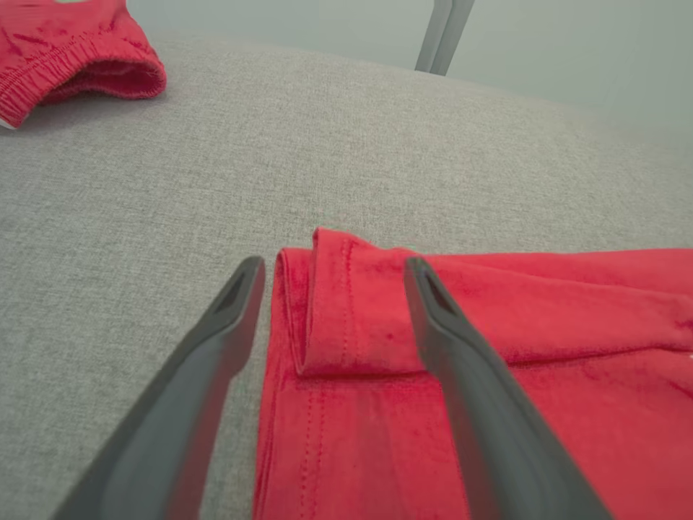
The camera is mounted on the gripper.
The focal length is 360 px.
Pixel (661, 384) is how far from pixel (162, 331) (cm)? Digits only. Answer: 21.1
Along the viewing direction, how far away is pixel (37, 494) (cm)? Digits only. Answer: 10.1
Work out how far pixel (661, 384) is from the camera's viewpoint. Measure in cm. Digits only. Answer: 15.6
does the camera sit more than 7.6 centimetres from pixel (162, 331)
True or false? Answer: True
